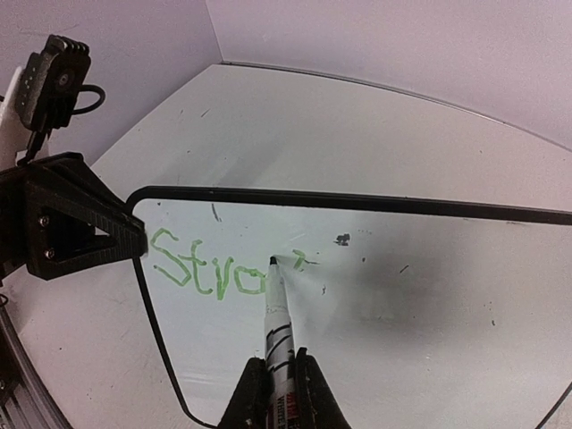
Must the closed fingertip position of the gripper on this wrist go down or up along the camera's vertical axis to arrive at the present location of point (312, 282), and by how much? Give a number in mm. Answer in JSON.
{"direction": "up", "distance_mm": 20}

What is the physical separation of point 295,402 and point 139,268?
12.7cm

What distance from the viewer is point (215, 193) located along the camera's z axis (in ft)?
0.447

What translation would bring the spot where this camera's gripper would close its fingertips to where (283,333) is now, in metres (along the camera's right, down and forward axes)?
(-0.001, -0.012, 0.004)

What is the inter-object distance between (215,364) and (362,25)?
22.73 inches

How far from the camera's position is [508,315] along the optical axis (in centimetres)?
12.4

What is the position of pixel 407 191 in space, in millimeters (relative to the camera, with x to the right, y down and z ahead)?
(161, -31, 366)

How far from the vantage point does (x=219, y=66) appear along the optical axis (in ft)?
2.291

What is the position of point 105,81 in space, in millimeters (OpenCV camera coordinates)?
(-350, -269, 510)

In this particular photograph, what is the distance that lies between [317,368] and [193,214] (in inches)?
3.62

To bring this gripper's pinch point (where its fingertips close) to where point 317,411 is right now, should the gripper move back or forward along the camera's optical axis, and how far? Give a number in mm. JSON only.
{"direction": "back", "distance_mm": 31}

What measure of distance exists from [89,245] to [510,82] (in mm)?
611

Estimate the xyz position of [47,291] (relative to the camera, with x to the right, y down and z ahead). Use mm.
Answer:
(-352, 115, 368)

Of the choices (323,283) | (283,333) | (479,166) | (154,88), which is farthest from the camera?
(154,88)

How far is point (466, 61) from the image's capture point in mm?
417

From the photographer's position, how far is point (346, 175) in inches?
15.81

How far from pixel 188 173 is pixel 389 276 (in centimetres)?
39.4

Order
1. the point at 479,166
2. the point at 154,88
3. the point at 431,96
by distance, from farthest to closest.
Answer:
1. the point at 154,88
2. the point at 431,96
3. the point at 479,166

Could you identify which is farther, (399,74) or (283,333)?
(399,74)

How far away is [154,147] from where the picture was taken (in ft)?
1.725

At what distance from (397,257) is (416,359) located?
6.8 centimetres

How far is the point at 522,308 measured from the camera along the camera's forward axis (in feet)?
0.399

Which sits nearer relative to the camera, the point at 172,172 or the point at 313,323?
the point at 313,323

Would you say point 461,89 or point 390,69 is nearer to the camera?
point 461,89

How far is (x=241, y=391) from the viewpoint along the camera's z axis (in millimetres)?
72

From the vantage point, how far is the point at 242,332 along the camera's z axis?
16.3 cm

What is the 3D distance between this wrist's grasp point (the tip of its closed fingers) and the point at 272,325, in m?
0.016
